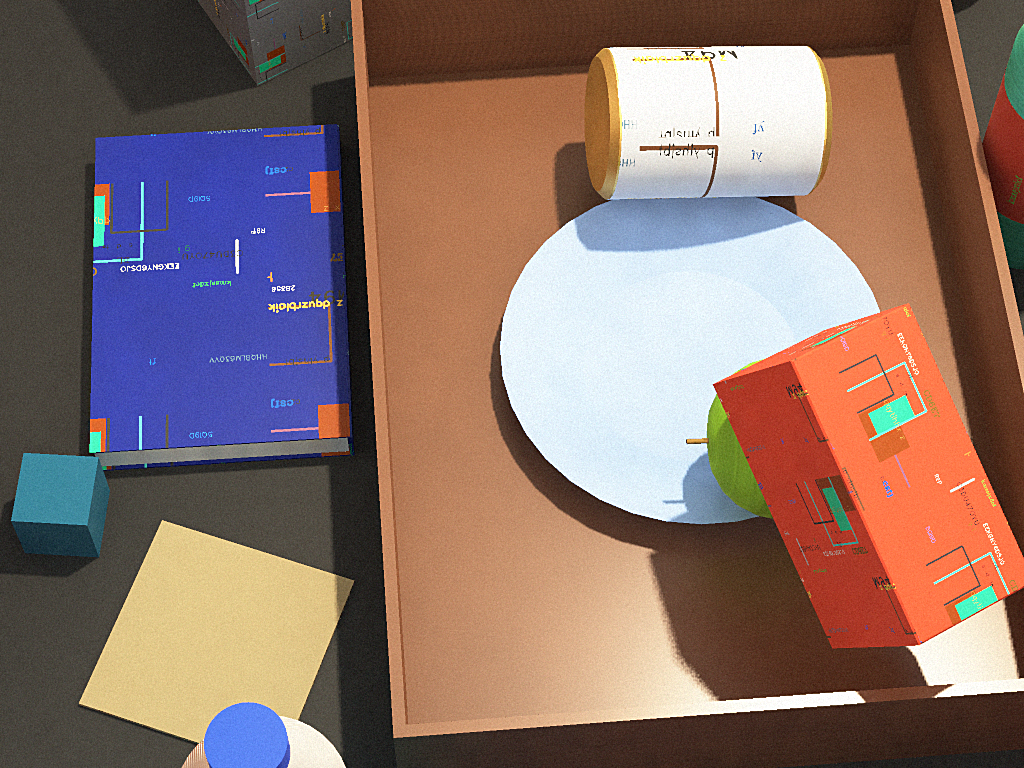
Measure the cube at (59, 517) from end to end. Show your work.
True span ~ 4.7 cm
Edge pixels: (57, 554), (63, 455)
Span in pixels = sqrt((63 - 57)**2 + (554 - 455)**2) = 99 px
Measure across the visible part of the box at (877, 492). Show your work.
True span ~ 13.5 cm
Edge pixels: (808, 338), (941, 632)
Span in pixels = sqrt((941 - 808)**2 + (632 - 338)**2) = 323 px
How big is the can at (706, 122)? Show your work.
True span ~ 12.4 cm
Edge pixels: (584, 123), (832, 121)
Span in pixels = sqrt((832 - 584)**2 + (123 - 121)**2) = 248 px
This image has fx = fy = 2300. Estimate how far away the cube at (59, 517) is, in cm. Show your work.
Distance from the camera = focal length * true span / span in pixels = 2300 * 4.7 / 99 = 109.2 cm
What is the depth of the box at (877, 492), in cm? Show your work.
Distance from the camera = focal length * true span / span in pixels = 2300 * 13.5 / 323 = 96.1 cm
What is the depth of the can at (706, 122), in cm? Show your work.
Distance from the camera = focal length * true span / span in pixels = 2300 * 12.4 / 248 = 115.0 cm
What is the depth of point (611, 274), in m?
1.151
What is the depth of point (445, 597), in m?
1.075
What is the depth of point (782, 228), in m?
1.153
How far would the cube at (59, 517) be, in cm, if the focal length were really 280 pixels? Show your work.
Distance from the camera = focal length * true span / span in pixels = 280 * 4.7 / 99 = 13.3 cm
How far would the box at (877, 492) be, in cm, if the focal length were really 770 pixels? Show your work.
Distance from the camera = focal length * true span / span in pixels = 770 * 13.5 / 323 = 32.2 cm
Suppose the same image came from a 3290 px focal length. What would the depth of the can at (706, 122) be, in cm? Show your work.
Distance from the camera = focal length * true span / span in pixels = 3290 * 12.4 / 248 = 164.5 cm
